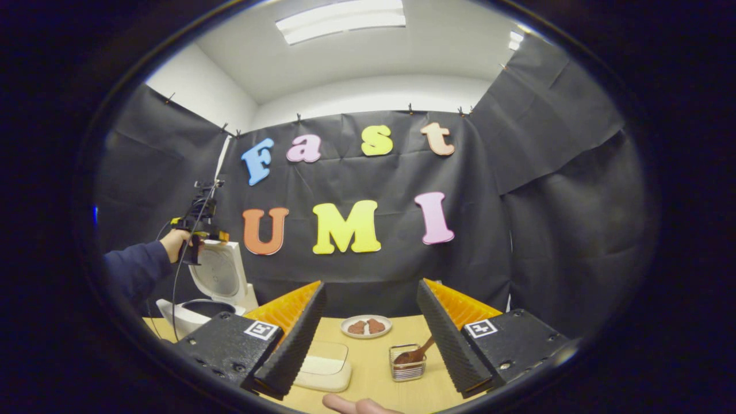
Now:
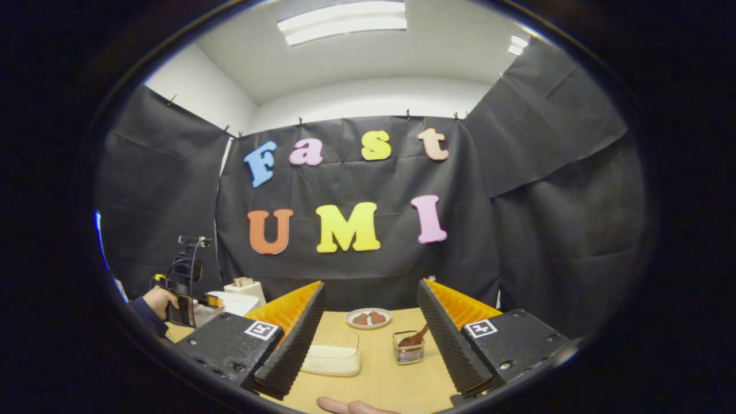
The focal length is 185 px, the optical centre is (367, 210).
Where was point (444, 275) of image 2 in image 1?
[450, 279]
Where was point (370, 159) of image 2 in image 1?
[370, 155]
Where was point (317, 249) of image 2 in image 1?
[313, 250]
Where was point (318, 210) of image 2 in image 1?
[315, 209]
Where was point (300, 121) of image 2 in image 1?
[298, 117]
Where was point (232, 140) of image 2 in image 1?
[230, 138]
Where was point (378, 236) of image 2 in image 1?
[379, 236]
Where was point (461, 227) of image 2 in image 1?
[469, 227]
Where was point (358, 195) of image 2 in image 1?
[358, 192]
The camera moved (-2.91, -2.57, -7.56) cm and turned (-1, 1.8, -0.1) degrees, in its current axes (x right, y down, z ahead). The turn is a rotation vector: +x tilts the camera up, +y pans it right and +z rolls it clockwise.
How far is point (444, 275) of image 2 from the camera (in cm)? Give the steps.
Same point in image 1: (450, 279)
Lens distortion: too large to triangulate
Depth ≈ 89.4 cm
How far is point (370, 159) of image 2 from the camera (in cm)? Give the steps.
Same point in image 1: (370, 155)
Lens distortion: too large to triangulate
Depth ≈ 107.3 cm
